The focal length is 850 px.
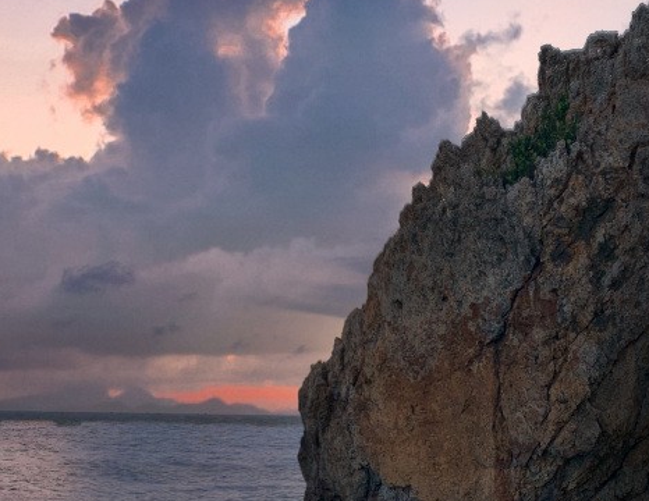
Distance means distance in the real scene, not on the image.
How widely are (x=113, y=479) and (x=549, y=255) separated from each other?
2492 inches

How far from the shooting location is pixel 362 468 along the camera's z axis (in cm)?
1710

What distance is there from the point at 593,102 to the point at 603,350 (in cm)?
450

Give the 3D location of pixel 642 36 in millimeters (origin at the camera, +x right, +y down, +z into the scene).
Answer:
(5716, -3845, 15058)

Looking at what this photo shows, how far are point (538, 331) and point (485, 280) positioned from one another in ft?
4.74

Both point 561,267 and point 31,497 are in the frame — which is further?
point 31,497

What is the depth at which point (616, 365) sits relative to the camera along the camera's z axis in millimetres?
14596

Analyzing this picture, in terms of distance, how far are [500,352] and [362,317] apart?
3491 millimetres

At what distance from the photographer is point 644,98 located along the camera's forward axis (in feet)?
48.1

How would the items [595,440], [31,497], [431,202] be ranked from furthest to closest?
[31,497]
[431,202]
[595,440]

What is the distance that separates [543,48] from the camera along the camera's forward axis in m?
16.9

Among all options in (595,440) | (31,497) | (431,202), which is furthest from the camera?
(31,497)

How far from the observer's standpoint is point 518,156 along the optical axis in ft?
53.2

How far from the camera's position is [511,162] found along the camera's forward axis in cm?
1621

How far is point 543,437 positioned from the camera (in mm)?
14677

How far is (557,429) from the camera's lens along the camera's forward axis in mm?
14589

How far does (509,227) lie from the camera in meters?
15.6

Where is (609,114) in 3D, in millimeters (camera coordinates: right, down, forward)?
(5087, -2437, 14925)

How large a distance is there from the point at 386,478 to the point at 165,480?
58.1m

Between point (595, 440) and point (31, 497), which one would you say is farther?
point (31, 497)

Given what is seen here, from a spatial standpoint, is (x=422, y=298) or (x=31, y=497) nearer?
(x=422, y=298)

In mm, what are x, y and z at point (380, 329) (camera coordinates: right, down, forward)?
(1168, 1605, 17274)

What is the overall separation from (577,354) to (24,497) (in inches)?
2004
